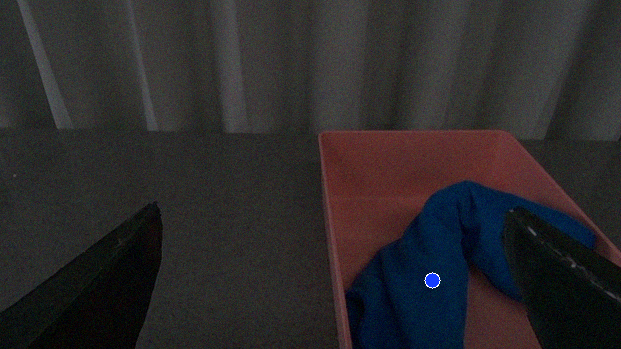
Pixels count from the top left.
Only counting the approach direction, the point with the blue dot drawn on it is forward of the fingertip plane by 6.4 inches.
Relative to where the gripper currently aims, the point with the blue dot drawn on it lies 4.4 inches right and 8.8 inches down.
